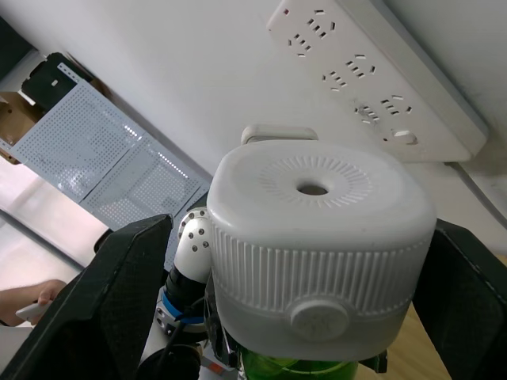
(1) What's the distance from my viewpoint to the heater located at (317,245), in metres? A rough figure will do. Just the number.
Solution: 0.07
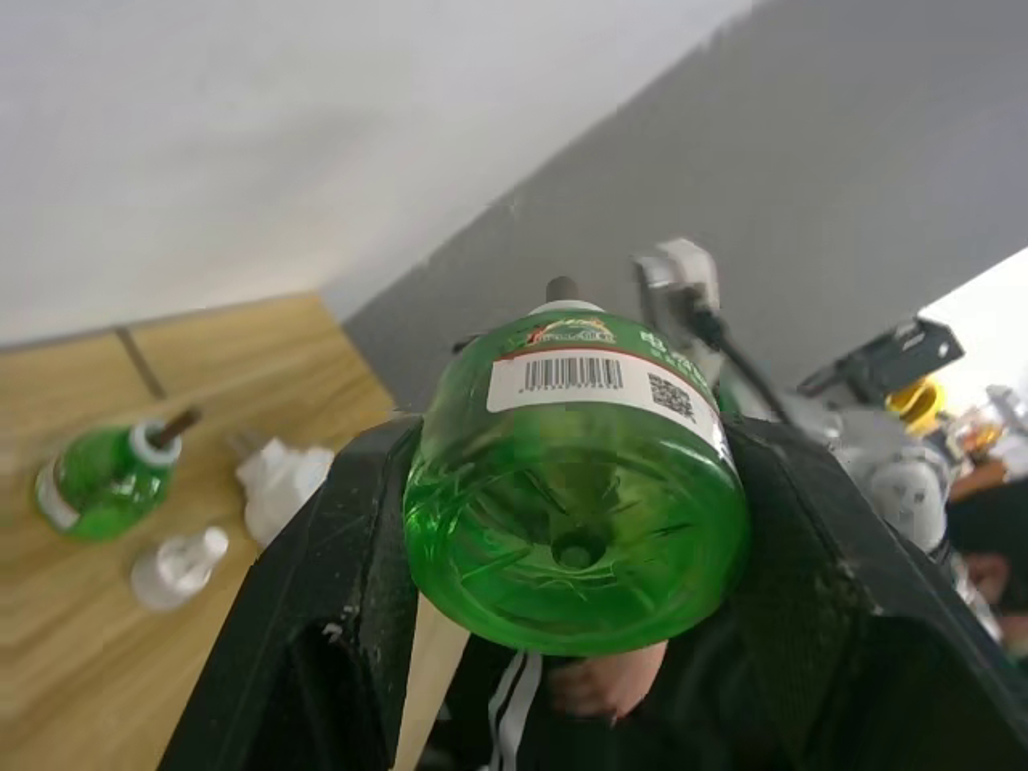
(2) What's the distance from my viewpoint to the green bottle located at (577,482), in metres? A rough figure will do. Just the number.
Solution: 0.07
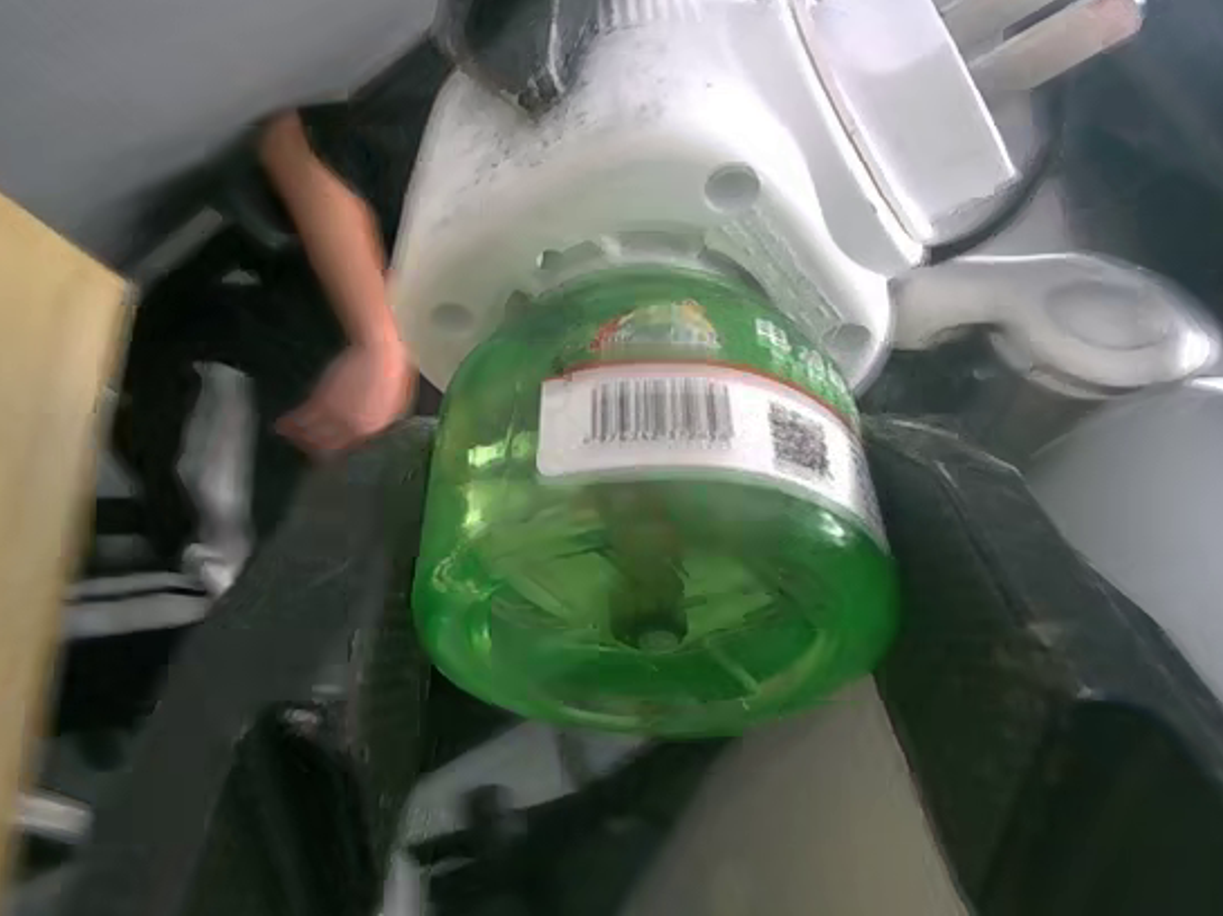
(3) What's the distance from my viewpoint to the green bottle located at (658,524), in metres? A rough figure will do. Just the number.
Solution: 0.07
